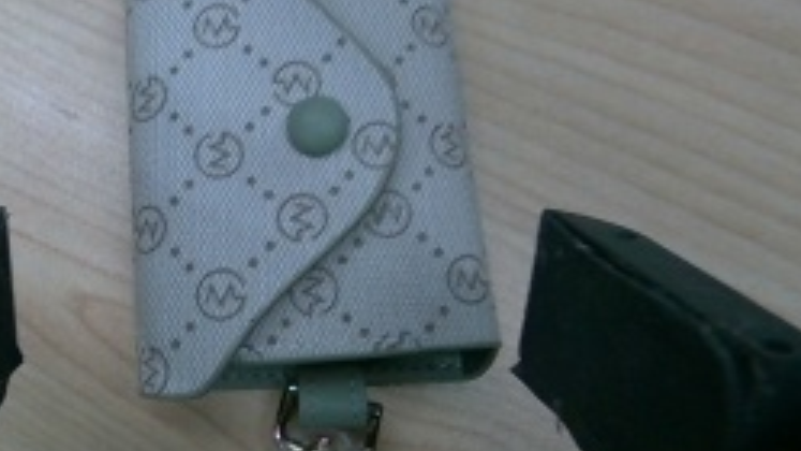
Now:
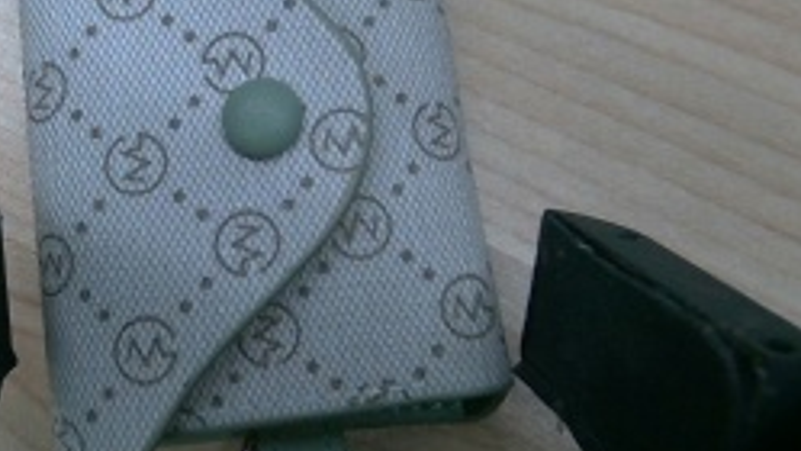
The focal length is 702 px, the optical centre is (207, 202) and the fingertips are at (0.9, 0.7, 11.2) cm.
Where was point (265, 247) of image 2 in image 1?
[316, 221]
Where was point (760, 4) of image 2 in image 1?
[694, 47]
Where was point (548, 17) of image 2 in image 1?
[528, 55]
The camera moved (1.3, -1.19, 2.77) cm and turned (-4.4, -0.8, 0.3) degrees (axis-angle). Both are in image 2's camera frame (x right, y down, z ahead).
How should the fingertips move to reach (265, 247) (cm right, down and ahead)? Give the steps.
Same point in image 1: (316, 221)
Lens distortion: small
Without the rotation = (316, 221) rotated by (4.4, 0.8, -0.3) degrees = (326, 166)
Parallax in y = 166 - 247 = -81 px
Pixels from centre = 166 - 202 = -36 px
Depth = (focal length × move down - pixels from centre × move ahead) / parallax = (702 × (-1.19) - (-36) × 2.77) / (-81) = (-835.38 - (-99.72)) / (-81) = -735.66 / (-81) = 9.1 cm
Right of the camera = (x - centre x) × depth / focal length = (265 - 207) × 9.1 / 702 = 0.8 cm
Down from the camera = (y - centre y) × depth / focal length = (247 - 202) × 9.1 / 702 = 0.6 cm
From the fingertips = (right, down, depth) - fingertips = (0.8, 0.6, 9.1) - (0.9, 0.7, 11.2) = (-0.1, -0.1, -2.1) cm
Between the fingers? yes
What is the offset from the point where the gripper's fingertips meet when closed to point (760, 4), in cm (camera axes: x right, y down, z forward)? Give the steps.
Same point in image 1: (694, 47)
Lens distortion: small
Without the rotation = (694, 47) rotated by (4.4, 0.8, -0.3) degrees = (718, -15)
Parallax in x = 718 - 760 = -42 px
Pixels from centre = 718 - 207 = 511 px
Depth = (focal length × move right - pixels from centre × move ahead) / parallax = (702 × 1.3 - 511 × 2.77) / (-42) = (912.6 - 1415.47) / (-42) = -502.87 / (-42) = 12.0 cm
Right of the camera = (x - centre x) × depth / focal length = (760 - 207) × 12.0 / 702 = 9.5 cm
Down from the camera = (y - centre y) × depth / focal length = (4 - 202) × 12.0 / 702 = -3.4 cm
From the fingertips = (right, down, depth) - fingertips = (9.5, -3.4, 12.0) - (0.9, 0.7, 11.2) = (8.6, -4.1, 0.8) cm
Between the fingers? no
